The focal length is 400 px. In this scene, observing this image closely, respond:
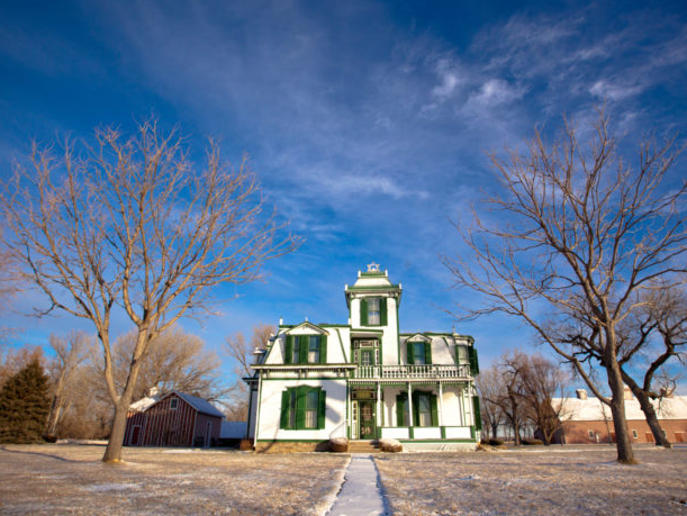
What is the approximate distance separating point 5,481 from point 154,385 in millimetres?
37862

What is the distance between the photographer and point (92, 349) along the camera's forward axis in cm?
4081

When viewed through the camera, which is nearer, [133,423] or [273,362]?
[273,362]

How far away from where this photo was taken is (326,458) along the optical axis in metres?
14.6

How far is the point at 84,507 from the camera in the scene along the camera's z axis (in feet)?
14.2

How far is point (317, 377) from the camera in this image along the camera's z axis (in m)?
21.4

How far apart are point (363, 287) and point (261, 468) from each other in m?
16.7

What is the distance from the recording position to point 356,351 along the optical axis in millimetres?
24352

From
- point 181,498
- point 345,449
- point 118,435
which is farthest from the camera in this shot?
point 345,449

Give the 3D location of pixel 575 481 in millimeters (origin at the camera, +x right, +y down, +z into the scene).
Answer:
(3892, 3777, 6446)

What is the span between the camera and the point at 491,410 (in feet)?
150

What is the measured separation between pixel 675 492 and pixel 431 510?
3.51 m

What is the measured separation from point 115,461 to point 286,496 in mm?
7182

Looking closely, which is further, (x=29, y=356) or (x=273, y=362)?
(x=29, y=356)

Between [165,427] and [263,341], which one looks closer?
[165,427]

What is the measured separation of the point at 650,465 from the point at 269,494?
9.31 m

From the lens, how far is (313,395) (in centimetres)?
2106

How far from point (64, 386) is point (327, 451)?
114ft

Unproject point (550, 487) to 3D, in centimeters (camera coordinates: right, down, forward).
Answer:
(314, 350, 583)

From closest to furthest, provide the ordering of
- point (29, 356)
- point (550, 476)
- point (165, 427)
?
point (550, 476) < point (165, 427) < point (29, 356)

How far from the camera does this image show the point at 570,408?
165 feet

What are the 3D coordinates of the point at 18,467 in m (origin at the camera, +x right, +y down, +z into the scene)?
(-7.16, 4.65, 8.86)

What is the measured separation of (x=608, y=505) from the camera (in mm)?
4320
